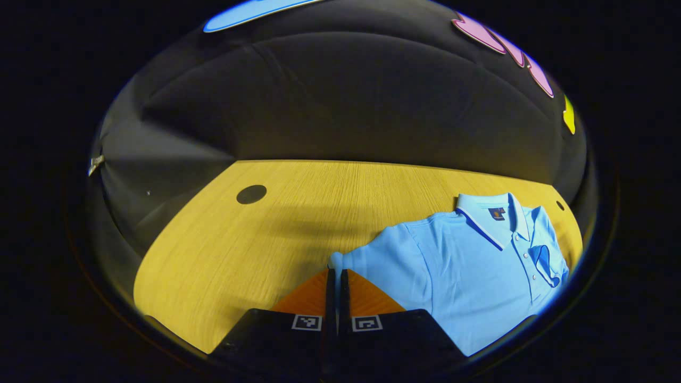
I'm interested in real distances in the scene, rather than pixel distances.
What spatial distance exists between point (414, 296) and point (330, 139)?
0.885 feet

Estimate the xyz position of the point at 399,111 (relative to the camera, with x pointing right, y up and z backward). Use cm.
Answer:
(9.0, 14.3, -21.3)

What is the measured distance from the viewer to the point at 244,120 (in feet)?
0.764

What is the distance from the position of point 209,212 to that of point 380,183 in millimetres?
261

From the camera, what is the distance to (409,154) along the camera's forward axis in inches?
10.98

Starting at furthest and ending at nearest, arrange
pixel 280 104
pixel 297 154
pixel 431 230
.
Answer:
pixel 297 154, pixel 280 104, pixel 431 230

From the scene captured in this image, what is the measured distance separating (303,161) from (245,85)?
0.628ft

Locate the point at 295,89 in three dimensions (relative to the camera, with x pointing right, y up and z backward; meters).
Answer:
(-0.062, 0.173, -0.193)

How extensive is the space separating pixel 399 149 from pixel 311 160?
16.2 centimetres

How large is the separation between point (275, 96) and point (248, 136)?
0.106 metres

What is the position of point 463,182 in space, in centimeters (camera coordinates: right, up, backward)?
(22.8, 2.8, -25.3)

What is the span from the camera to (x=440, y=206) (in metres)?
0.210

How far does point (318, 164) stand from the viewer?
29.7 centimetres

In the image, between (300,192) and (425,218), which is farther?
(300,192)

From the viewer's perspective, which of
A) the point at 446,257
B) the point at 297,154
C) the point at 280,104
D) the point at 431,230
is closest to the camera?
the point at 446,257

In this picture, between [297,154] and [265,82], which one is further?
[297,154]

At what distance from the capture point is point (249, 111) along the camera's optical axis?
8.61 inches

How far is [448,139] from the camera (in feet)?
0.780

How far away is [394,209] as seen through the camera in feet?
0.682

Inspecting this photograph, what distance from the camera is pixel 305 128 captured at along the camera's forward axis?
0.828 ft

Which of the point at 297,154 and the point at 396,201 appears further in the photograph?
the point at 297,154

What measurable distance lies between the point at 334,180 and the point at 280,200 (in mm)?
87

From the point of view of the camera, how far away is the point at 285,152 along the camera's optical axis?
0.298 m
